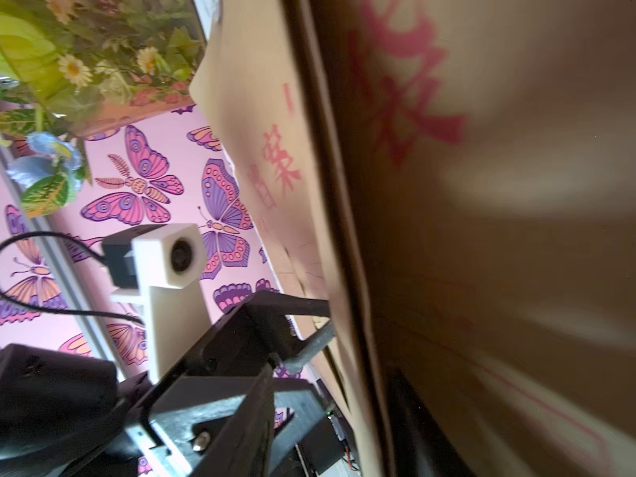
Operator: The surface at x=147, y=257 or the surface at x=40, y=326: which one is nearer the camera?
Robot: the surface at x=147, y=257
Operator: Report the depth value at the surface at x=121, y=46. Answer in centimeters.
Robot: 27 cm
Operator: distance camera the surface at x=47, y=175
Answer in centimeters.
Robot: 33 cm
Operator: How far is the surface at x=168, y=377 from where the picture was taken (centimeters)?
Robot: 15 cm
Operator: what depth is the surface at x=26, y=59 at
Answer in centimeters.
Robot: 25 cm
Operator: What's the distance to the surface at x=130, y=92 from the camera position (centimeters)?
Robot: 29 cm
